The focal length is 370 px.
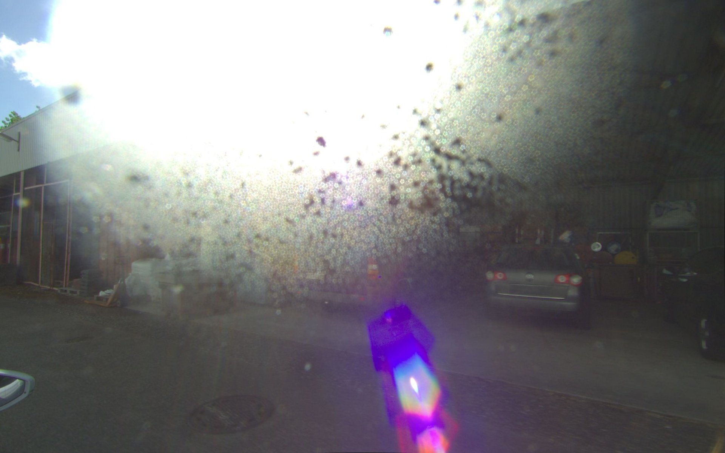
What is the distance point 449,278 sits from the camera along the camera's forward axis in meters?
9.32

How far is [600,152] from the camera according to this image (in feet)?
41.0

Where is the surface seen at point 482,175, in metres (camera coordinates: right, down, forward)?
(5.02, -2.36, 15.66)

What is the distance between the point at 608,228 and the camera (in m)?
15.6

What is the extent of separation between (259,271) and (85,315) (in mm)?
3489

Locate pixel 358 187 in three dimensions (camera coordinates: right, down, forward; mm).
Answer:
(-252, -2310, 19317)

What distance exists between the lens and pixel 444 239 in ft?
30.0

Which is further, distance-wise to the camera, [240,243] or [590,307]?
[240,243]

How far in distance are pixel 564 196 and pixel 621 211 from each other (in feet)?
7.21

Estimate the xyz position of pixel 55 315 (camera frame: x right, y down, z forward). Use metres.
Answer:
(-6.25, 1.59, 7.54)

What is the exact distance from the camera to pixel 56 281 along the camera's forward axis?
11380 millimetres

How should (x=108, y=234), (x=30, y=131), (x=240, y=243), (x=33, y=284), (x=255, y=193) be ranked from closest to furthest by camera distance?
(x=240, y=243), (x=108, y=234), (x=33, y=284), (x=30, y=131), (x=255, y=193)

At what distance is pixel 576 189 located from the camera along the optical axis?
16300 millimetres

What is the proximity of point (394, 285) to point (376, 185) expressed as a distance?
1249cm

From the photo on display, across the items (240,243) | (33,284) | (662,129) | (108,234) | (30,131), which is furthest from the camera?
(30,131)

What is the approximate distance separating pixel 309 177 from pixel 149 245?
9.13m

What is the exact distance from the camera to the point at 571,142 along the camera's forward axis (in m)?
11.4

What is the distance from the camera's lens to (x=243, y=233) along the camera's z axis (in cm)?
979

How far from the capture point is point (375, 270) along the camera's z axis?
6.40m

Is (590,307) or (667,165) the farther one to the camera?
(667,165)

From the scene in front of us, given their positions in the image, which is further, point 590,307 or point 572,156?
point 572,156

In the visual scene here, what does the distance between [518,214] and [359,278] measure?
39.5ft

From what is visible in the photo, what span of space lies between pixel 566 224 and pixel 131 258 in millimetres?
15878
